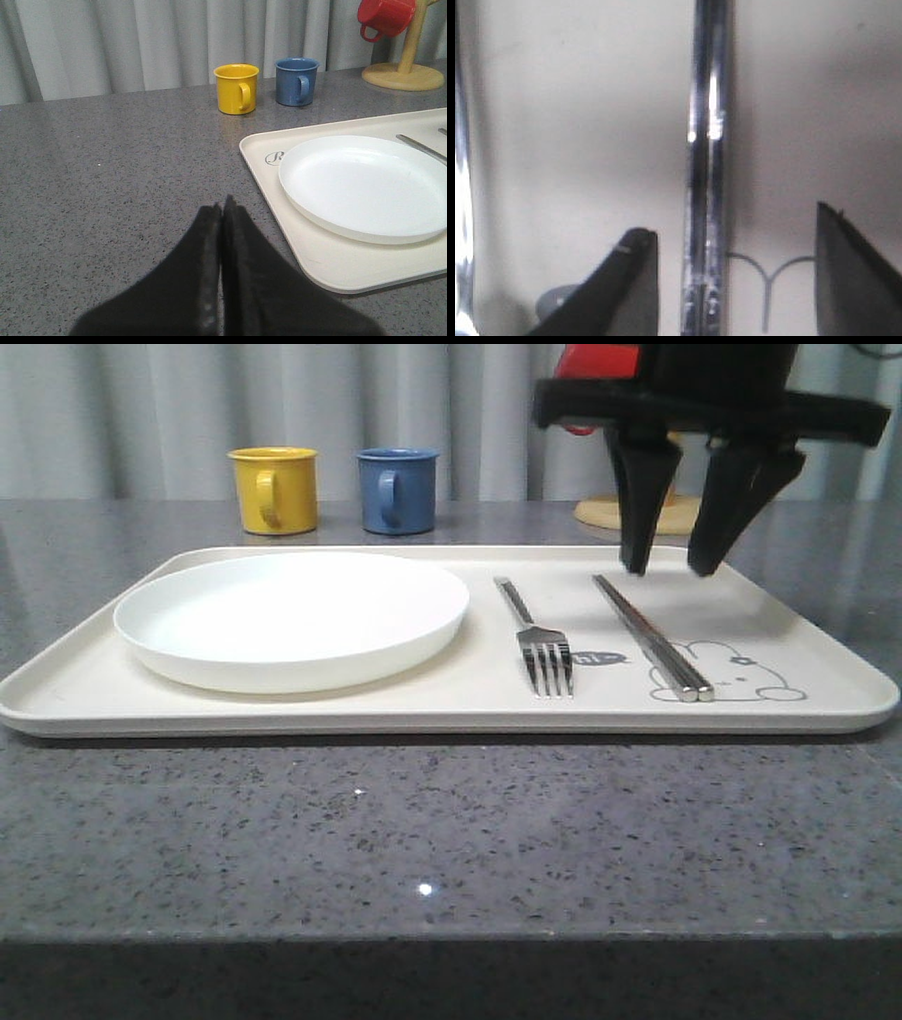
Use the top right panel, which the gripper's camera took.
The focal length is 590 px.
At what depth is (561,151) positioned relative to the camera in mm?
164

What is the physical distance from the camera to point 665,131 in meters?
0.159

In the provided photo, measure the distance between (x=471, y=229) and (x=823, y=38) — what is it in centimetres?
11.0

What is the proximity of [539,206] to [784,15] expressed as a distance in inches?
3.36

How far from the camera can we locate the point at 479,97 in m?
0.163

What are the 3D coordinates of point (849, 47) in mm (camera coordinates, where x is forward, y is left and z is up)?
(145, -44, 30)

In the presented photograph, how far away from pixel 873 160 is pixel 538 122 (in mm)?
90

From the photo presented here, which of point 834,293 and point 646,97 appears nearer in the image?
point 834,293

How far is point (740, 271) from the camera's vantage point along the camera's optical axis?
16.8 centimetres

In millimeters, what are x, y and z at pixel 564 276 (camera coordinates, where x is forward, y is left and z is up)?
(175, 32, -30)

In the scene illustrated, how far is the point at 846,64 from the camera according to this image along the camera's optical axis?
5.77 inches

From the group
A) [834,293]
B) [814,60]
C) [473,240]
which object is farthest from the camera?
[473,240]

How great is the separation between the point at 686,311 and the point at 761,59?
74mm

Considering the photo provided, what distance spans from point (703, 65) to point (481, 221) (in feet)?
0.252

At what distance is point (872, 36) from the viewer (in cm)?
14.3

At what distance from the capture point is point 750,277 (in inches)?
6.60

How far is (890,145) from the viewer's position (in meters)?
0.151

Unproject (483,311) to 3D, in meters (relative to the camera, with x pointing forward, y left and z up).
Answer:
(0.182, 0.056, -0.041)

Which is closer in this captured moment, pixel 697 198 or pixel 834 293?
pixel 834 293

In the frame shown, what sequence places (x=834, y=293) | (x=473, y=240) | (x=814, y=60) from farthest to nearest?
(x=473, y=240) > (x=814, y=60) > (x=834, y=293)

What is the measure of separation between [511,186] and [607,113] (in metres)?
0.035

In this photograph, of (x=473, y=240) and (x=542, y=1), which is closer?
(x=542, y=1)

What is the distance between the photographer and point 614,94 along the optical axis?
0.517ft
